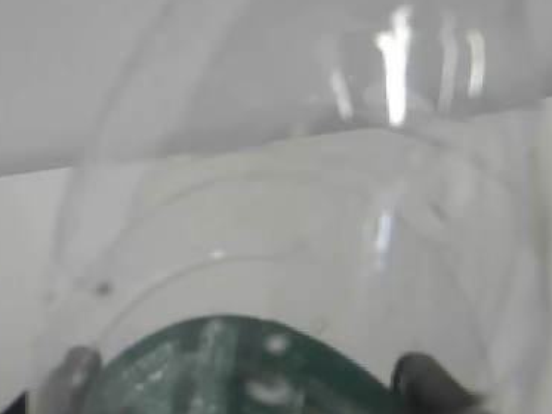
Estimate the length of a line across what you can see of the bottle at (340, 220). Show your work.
True size ≈ 19.7 cm
Edges: (65, 200), (543, 236)
Size in pixels = √((543 - 65)² + (236 - 200)²) = 479 px
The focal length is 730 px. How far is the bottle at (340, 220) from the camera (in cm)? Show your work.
Depth = focal length × true size / size in pixels = 730 × 19.7 / 479 = 30.0 cm
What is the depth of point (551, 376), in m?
0.23
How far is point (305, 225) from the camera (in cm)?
28.9
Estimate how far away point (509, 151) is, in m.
0.38
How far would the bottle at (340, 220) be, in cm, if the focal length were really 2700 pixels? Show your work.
Depth = focal length × true size / size in pixels = 2700 × 19.7 / 479 = 111.0 cm
